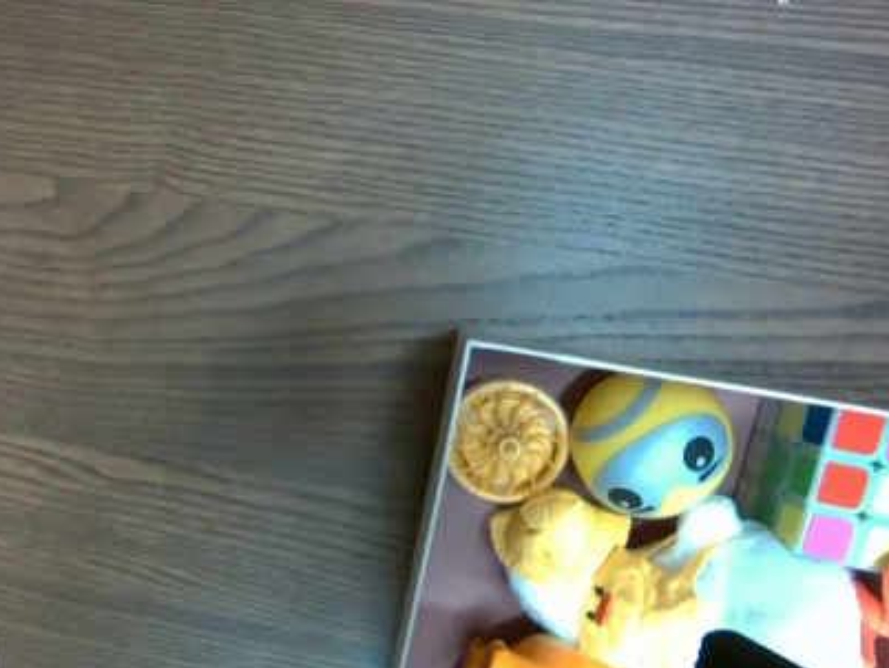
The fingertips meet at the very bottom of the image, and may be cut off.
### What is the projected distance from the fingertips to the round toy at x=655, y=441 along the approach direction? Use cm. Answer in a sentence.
Looking down the gripper's axis, the fingertips are behind the round toy at x=655, y=441 by 15.3 cm.

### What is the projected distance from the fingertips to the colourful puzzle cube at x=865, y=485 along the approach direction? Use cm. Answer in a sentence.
Looking down the gripper's axis, the fingertips are behind the colourful puzzle cube at x=865, y=485 by 14.0 cm.

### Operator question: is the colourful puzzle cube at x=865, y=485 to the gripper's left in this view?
No

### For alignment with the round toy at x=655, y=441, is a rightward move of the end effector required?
Yes

